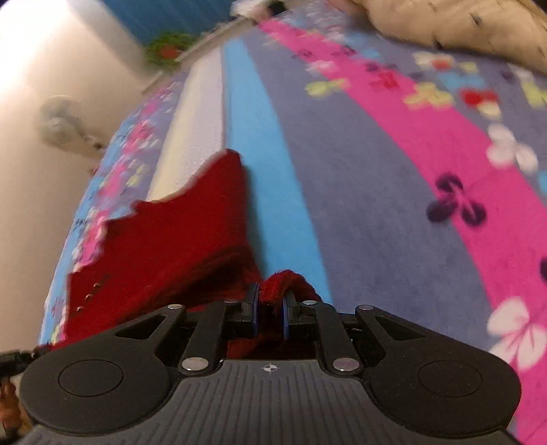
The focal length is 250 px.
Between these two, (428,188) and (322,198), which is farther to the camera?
(322,198)

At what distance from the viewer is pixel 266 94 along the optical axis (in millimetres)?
489

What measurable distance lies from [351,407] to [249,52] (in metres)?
1.035

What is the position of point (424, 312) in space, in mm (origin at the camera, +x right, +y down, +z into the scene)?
(116, 62, 161)

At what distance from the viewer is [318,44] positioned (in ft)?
1.821

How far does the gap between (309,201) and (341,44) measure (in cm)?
50.1

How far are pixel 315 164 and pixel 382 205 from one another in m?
0.106

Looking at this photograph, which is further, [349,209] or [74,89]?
[74,89]

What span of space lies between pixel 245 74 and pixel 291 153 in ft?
1.566

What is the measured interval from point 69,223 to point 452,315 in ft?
7.028

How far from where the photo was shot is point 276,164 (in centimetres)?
33.5

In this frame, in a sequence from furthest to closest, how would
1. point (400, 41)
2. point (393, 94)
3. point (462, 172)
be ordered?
point (400, 41)
point (393, 94)
point (462, 172)

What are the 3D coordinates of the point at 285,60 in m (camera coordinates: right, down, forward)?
(0.041, -0.448, 0.575)

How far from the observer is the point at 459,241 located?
0.560 ft

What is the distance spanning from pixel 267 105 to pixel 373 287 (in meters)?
0.393

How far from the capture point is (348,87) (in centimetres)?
37.0

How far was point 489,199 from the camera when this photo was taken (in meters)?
0.170

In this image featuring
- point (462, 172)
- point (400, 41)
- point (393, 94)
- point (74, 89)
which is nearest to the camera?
point (462, 172)

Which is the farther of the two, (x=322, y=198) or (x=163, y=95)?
(x=163, y=95)

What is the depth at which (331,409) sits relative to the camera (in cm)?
4.2

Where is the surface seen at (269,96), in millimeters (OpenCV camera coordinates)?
(-3, -273, 478)

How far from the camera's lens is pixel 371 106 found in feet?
1.028

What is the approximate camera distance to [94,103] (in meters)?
1.590
